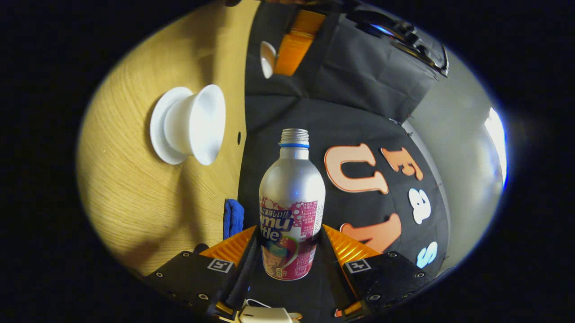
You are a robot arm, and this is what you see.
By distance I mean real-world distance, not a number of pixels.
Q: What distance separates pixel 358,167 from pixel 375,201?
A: 19.3 cm
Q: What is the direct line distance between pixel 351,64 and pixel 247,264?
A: 113.1 cm
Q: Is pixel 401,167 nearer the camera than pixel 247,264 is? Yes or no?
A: no
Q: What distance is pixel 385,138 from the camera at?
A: 78.2 cm
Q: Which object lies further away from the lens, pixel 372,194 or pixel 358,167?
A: pixel 358,167
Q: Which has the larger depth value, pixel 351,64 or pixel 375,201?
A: pixel 351,64
